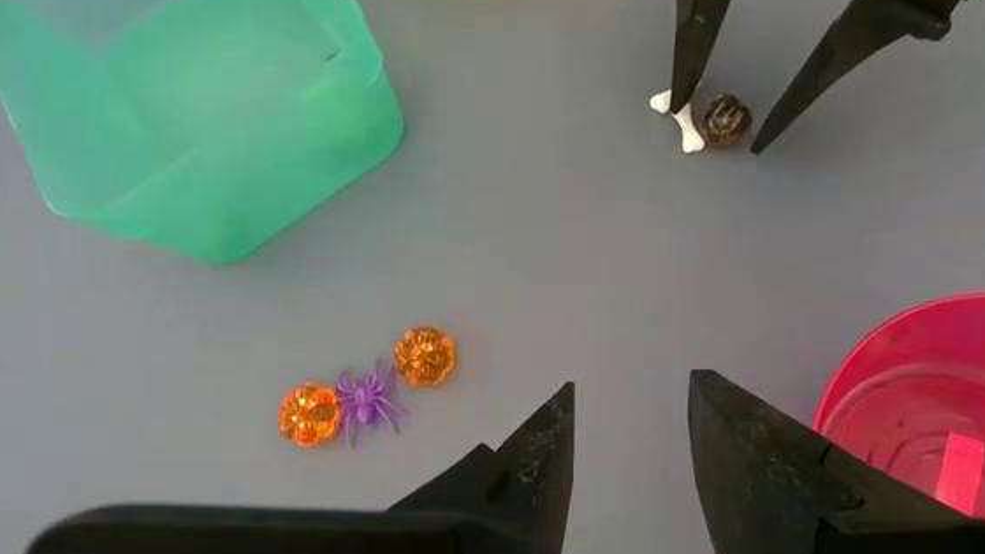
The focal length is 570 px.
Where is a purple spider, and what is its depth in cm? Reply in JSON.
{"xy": [366, 391], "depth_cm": 22.4}
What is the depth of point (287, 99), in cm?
20.1
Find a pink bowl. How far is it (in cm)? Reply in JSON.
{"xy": [971, 403], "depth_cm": 20.1}
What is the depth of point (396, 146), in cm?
26.3
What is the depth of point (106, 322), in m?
0.249
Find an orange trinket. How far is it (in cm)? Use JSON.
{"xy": [310, 408], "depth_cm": 22.0}
